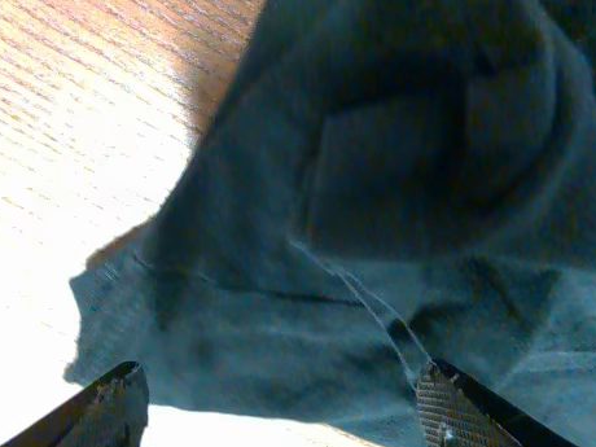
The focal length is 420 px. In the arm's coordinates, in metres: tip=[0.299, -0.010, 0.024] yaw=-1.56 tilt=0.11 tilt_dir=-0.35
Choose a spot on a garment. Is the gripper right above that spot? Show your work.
Garment: at (443, 157)
Where the gripper would land: (276, 305)
Error right in the picture ≈ 0.043 m
Error up in the picture ≈ 0.046 m
Picture right, in the arm's axes = (cos(yaw), sin(yaw)) = (cos(-1.56), sin(-1.56)) = (0.011, -1.000)
Picture up, in the arm's axes = (-sin(yaw), cos(yaw)) = (1.000, 0.011)
Move = error right × picture right + error up × picture up = 0.043 × (0.011, -1.000) + 0.046 × (1.000, 0.011) = (0.046, -0.042) m
Goal = tip + move = (0.299, -0.010) + (0.046, -0.042) = (0.345, -0.052) m
Distance to move = √(0.046² + (-0.042)²) = 0.062 m
Lined up (within 0.02 m)? 0.062 ≥ 0.02, so no
